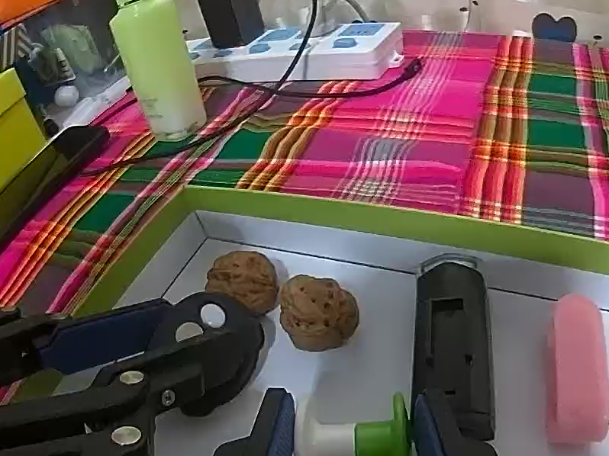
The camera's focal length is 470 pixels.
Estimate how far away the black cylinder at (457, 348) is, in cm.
15.3
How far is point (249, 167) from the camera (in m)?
0.28
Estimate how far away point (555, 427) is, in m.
0.13
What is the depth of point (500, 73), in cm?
32.2
